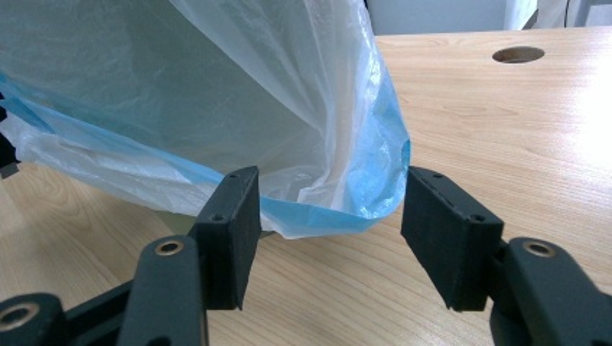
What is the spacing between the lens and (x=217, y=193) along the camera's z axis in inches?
3.36

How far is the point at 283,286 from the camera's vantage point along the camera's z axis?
0.186 m

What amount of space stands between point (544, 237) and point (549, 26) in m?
2.325

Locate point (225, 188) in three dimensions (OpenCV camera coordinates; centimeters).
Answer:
(-2.2, 0.4, 8.8)

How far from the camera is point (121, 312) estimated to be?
2.57 inches

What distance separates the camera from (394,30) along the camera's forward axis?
177.5 centimetres

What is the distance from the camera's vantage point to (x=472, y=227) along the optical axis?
0.227 feet

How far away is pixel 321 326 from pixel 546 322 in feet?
0.422

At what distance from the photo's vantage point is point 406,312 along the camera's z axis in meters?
0.157

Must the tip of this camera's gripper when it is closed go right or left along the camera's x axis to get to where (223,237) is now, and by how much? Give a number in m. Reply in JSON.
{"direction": "left", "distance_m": 0.027}

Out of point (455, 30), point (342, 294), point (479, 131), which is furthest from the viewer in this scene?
point (455, 30)

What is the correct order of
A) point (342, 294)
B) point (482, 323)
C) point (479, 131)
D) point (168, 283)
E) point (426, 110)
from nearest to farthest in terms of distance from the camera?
point (168, 283)
point (482, 323)
point (342, 294)
point (479, 131)
point (426, 110)

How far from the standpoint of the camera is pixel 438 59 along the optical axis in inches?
15.58

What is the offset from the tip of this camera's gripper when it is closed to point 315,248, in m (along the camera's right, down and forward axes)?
(-0.002, 0.043, 0.090)

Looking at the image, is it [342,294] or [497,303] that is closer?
[497,303]

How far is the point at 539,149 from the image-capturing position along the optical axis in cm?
22.4

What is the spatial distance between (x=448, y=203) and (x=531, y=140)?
209mm

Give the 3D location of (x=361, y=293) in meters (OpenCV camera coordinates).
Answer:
(0.031, 0.066, 0.171)

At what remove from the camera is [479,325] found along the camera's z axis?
144 mm

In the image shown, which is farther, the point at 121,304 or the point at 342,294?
the point at 342,294

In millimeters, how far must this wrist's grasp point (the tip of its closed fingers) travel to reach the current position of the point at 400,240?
100

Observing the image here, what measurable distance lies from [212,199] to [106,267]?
0.685 ft

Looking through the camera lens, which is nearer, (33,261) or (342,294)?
(342,294)

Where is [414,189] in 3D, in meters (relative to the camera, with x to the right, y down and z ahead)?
(0.033, 0.005, 0.093)

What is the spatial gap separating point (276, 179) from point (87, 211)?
23.0cm

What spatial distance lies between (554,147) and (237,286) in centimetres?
24.6

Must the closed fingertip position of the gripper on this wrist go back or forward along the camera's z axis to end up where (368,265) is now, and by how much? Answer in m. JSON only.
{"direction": "forward", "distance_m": 0.071}
